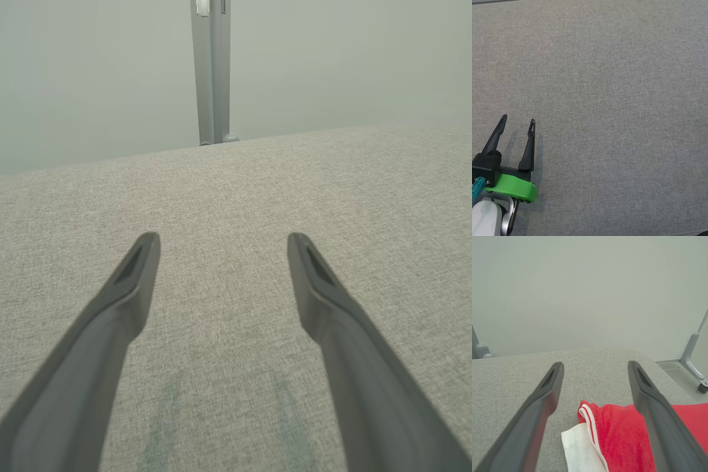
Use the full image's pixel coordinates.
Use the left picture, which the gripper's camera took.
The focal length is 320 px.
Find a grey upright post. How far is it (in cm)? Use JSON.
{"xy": [212, 71], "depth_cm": 60.6}
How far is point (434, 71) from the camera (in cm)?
72.6
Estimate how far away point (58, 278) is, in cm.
19.4
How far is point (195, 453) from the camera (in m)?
0.123
